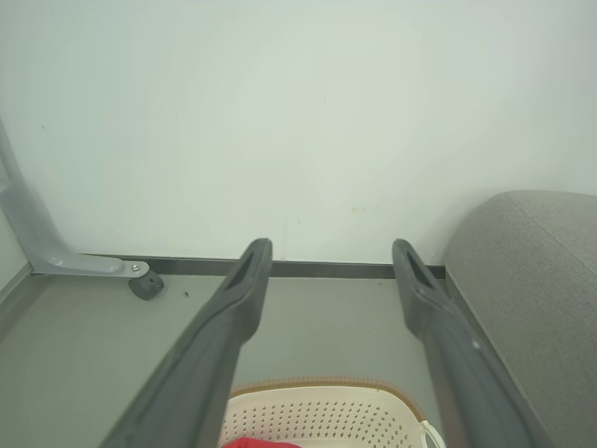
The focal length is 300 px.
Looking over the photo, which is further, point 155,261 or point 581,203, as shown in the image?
point 155,261

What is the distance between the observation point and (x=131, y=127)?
540 mm

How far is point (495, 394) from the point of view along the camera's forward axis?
60mm

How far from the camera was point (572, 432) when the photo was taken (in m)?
0.35

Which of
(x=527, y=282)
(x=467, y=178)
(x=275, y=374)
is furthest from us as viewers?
(x=467, y=178)

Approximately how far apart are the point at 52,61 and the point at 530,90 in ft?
2.63

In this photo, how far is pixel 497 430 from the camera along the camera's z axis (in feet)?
0.18

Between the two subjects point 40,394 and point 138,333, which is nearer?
point 40,394

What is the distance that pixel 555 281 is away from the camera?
42.1 centimetres

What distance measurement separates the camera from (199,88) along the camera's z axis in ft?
1.68

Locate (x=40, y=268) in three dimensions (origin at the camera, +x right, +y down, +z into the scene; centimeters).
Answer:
(-49.6, 8.6, 61.2)

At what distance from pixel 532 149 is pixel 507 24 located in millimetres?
264

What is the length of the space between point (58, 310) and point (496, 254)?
2.812ft

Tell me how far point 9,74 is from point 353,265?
0.72m

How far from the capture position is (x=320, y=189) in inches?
24.78

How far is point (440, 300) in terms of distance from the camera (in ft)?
0.28

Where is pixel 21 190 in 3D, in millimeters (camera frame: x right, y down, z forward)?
(-486, -58, 563)

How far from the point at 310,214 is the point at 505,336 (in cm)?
44.1

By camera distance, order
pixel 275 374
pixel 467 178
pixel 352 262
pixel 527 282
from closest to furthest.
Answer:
1. pixel 527 282
2. pixel 275 374
3. pixel 467 178
4. pixel 352 262

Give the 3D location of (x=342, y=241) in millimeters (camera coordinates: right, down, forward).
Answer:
(108, 41, 714)

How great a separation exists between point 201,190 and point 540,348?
65.3 centimetres

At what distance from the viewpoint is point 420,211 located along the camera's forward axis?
67.6 cm

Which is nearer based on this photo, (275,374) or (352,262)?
(275,374)
